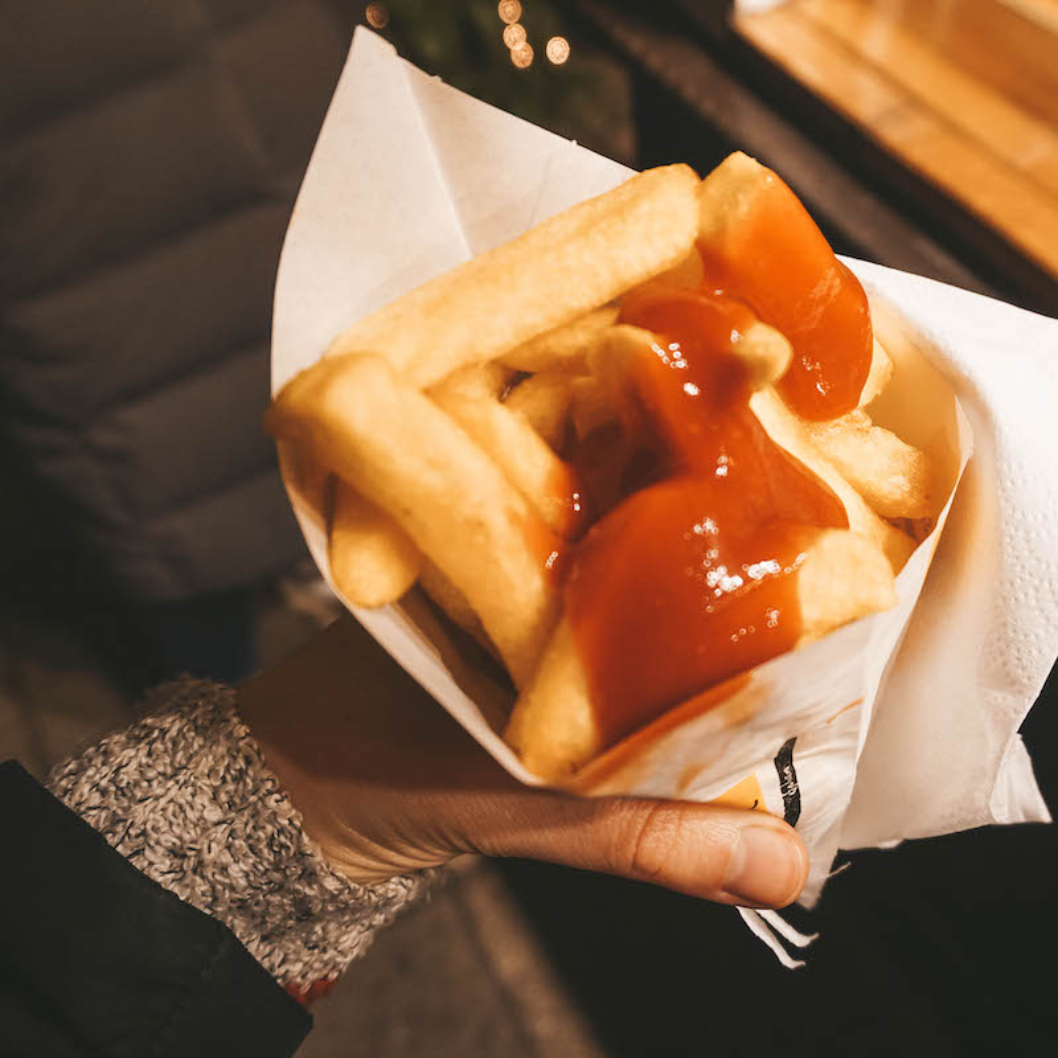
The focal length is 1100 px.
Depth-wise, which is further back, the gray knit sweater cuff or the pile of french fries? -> gray knit sweater cuff
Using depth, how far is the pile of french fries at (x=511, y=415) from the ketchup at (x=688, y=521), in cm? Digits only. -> 4
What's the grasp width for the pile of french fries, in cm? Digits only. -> 10
